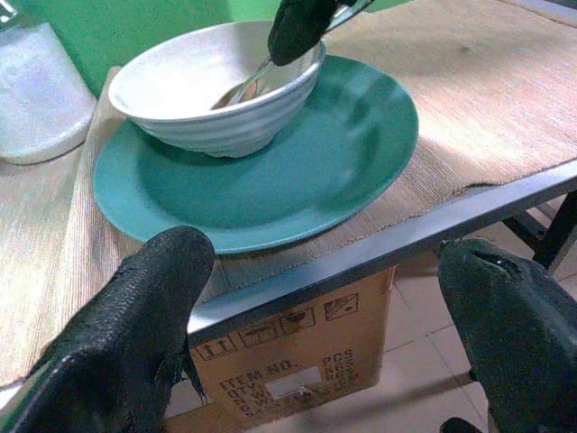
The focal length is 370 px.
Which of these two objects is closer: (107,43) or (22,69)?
(22,69)

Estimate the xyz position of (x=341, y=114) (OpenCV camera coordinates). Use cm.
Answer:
(3.7, -7.8, 28.2)

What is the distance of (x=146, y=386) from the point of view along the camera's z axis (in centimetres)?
6.5

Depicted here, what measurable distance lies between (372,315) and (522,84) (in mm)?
371

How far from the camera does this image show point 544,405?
0.203 feet

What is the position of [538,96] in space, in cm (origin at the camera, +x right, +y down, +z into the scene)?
(19.1, -9.3, 28.5)

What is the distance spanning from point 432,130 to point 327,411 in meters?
0.719

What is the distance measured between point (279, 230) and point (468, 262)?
0.413 feet

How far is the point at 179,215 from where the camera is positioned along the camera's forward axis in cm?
23.7

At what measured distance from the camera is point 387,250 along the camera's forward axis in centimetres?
21.0

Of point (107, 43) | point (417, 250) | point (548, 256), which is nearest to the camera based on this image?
point (417, 250)

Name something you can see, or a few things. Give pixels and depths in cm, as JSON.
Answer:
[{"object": "counter", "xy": [506, 116], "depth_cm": 27.2}]

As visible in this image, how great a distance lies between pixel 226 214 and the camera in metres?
0.240

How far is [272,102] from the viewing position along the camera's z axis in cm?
20.8

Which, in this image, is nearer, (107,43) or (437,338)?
(107,43)

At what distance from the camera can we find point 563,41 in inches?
13.33

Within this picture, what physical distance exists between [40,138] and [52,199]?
0.070 m

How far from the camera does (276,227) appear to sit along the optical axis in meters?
0.208
